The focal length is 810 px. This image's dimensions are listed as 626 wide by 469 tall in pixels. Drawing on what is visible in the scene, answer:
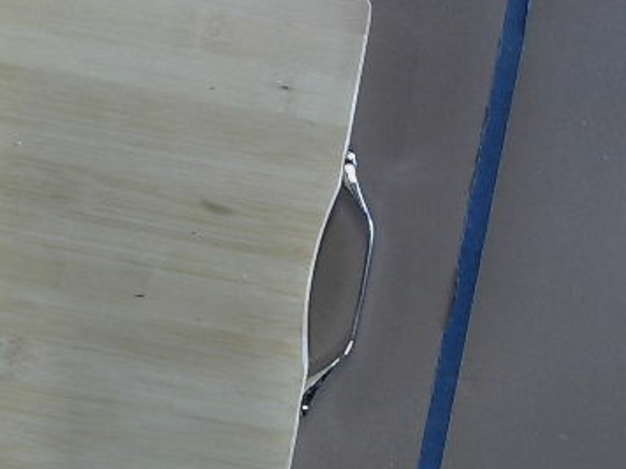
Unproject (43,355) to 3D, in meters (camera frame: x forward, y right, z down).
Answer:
(0.357, -0.114, 0.051)

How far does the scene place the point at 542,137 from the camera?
0.349 m

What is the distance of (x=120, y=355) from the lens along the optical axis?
0.355m

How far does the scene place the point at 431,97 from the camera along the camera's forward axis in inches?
13.81

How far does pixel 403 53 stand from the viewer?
1.149 ft

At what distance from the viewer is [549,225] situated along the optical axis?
352mm

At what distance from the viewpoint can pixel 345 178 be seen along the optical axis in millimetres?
353

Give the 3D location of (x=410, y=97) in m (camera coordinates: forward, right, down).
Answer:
(0.351, 0.043, -0.060)

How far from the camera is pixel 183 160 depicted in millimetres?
347

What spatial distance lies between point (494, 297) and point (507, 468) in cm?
7.6

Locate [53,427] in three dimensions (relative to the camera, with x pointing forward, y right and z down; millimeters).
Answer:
(359, -110, 82)

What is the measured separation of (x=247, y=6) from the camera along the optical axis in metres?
0.342

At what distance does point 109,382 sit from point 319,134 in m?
0.138

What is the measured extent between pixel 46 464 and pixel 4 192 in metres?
0.118

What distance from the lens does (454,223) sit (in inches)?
13.95

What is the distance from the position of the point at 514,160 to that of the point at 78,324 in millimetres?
200

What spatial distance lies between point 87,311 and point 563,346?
0.207m

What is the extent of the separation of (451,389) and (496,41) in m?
0.155
